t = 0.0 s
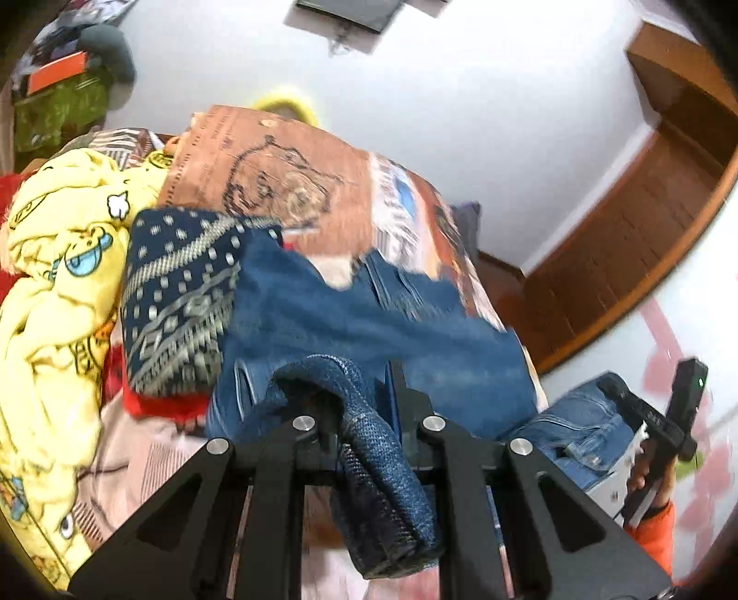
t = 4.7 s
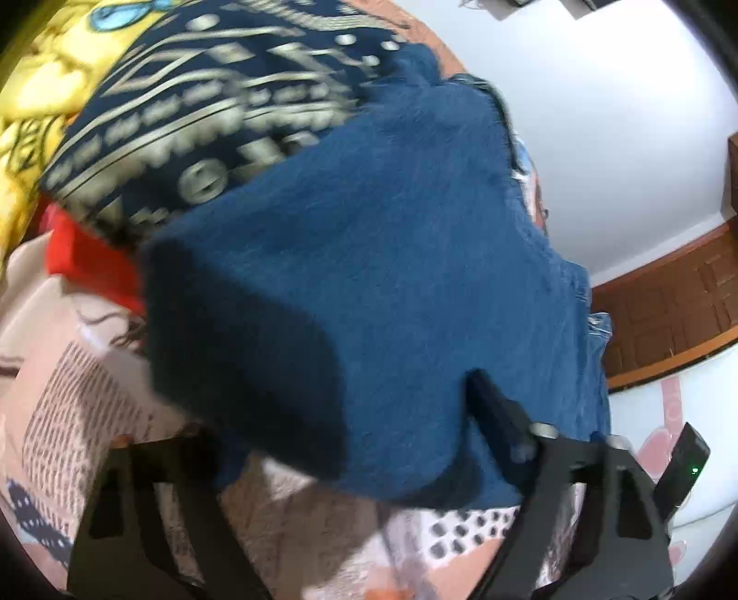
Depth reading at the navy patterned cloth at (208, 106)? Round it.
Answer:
Around 0.05 m.
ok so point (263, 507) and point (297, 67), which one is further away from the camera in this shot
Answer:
Point (263, 507).
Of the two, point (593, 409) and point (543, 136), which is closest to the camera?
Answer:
Point (593, 409).
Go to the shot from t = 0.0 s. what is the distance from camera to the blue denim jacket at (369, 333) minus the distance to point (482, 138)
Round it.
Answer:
Around -0.96 m.
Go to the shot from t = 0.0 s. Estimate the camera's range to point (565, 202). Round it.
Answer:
Around 1.66 m.
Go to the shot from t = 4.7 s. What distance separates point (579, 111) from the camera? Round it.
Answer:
Around 0.83 m.
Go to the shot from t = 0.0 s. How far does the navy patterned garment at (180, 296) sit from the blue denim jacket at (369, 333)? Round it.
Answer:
Around 0.20 m.
